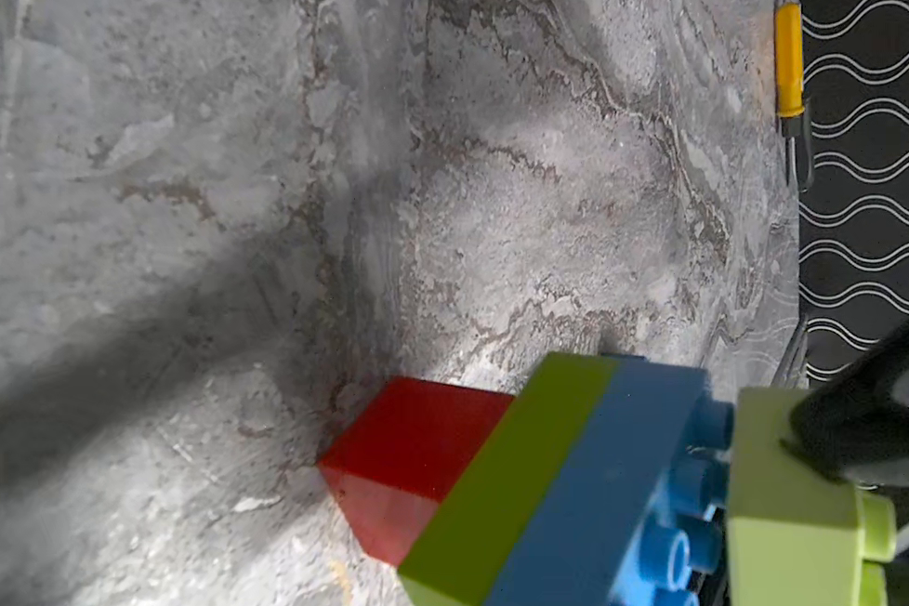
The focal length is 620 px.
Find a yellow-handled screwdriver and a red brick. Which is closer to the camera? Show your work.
Yellow-handled screwdriver: at (789, 61), depth ≈ 46.8 cm
Red brick: at (414, 448), depth ≈ 14.1 cm
Depths: 14.1 < 46.8
Closer: red brick
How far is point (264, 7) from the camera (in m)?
0.126
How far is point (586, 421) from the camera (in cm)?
12.7
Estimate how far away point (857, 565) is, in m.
0.109
